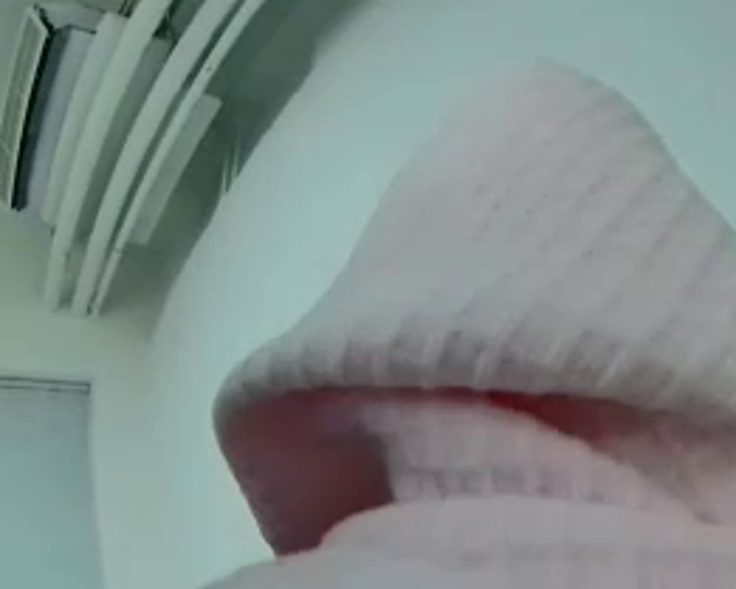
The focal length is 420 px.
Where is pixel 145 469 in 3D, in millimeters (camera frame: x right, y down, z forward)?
(-1114, 738, 2009)

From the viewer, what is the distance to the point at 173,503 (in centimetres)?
164.0

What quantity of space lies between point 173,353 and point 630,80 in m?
1.968

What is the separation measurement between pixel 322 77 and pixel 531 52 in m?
0.825

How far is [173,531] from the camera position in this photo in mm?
1581

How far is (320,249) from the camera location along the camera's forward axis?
1071 mm

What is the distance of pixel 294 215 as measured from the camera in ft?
4.058

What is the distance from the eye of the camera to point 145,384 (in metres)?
2.321

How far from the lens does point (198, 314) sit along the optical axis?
1767mm

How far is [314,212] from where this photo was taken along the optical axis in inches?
45.02

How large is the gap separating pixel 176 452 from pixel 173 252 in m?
1.076

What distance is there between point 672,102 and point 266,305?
103.2cm

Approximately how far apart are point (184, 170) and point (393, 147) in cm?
161.0

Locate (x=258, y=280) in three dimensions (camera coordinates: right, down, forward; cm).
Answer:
(-31.2, -4.6, 133.3)

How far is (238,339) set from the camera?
136.2cm

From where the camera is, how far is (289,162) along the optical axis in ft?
4.551

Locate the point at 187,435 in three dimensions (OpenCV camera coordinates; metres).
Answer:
(-0.712, 0.486, 1.654)

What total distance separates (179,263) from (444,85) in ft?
5.714
